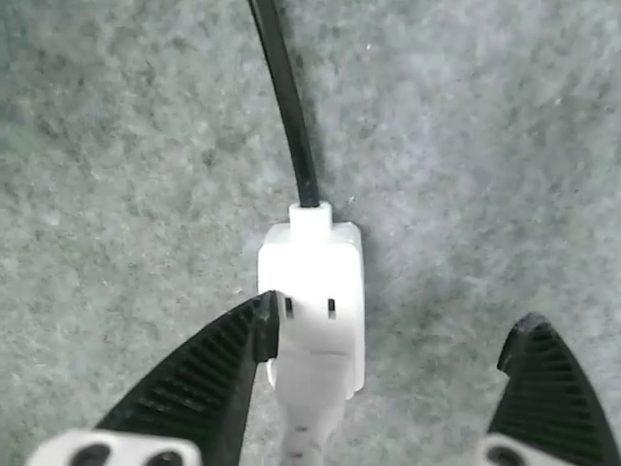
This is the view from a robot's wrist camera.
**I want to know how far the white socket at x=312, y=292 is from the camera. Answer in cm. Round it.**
~12 cm

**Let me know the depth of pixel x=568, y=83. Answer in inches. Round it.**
~4 in

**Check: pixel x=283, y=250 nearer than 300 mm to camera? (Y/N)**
Y

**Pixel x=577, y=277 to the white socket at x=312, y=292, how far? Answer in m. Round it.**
~0.08 m

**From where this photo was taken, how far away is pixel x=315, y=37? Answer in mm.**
~107 mm

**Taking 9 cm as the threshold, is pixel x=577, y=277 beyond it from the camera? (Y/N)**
Y

